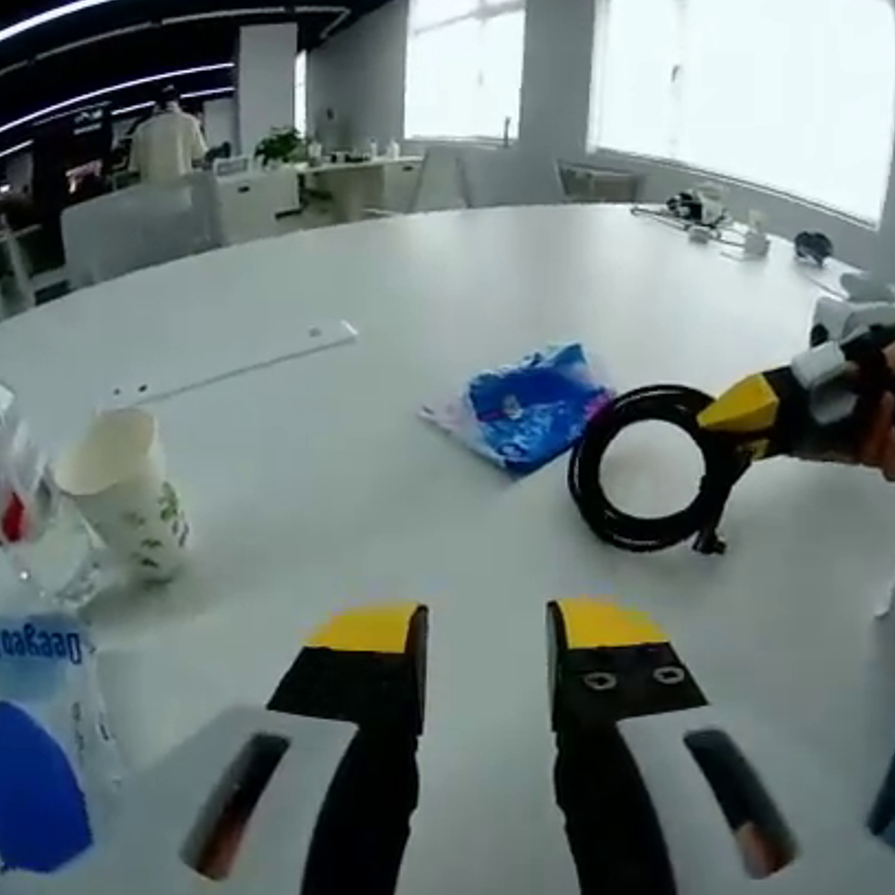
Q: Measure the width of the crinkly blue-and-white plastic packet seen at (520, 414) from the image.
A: 0.075 m.
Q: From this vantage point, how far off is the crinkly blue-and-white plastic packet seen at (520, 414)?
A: 0.345 m.
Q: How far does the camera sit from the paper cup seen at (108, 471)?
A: 0.165 m.
